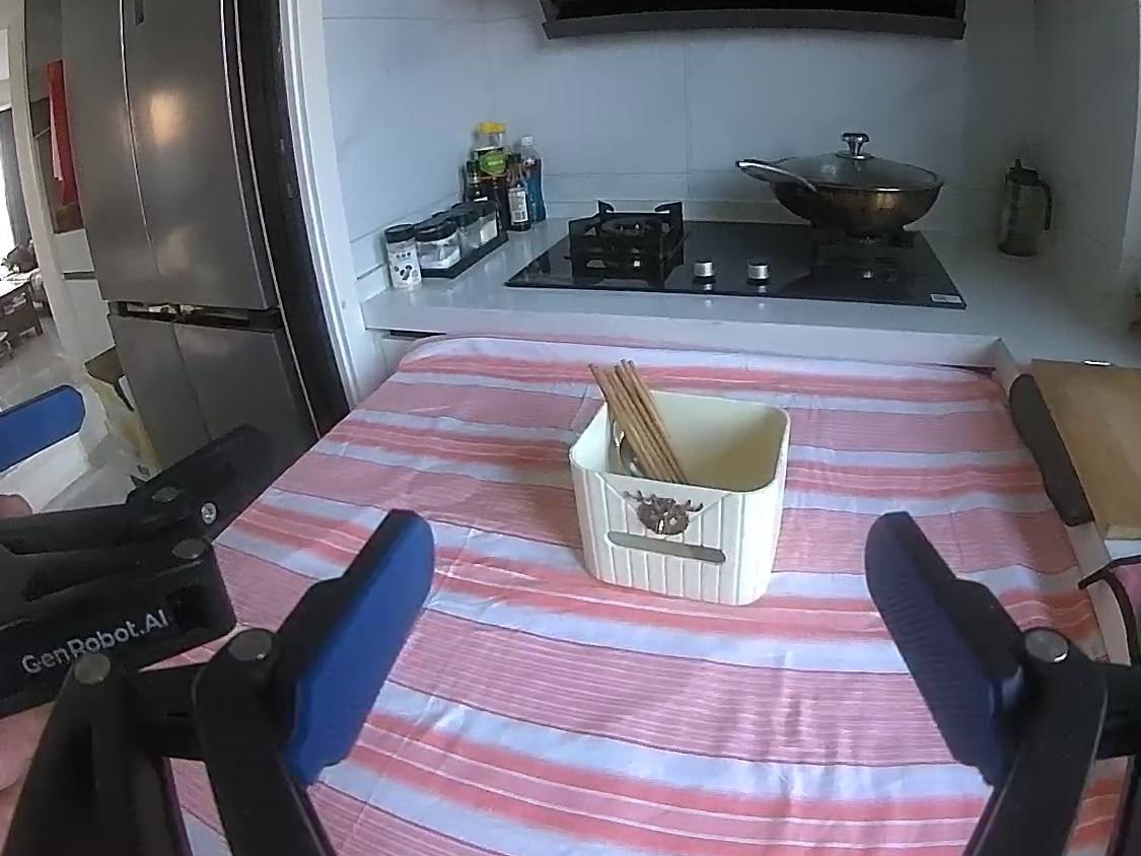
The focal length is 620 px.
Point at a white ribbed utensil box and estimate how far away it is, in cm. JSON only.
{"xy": [705, 544], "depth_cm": 45.7}
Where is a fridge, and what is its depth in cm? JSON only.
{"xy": [187, 159], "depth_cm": 93.1}
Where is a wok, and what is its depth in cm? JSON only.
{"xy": [851, 191], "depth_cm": 92.9}
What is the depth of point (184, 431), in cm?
129.7
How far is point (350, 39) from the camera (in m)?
0.89
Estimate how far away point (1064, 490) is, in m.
0.49
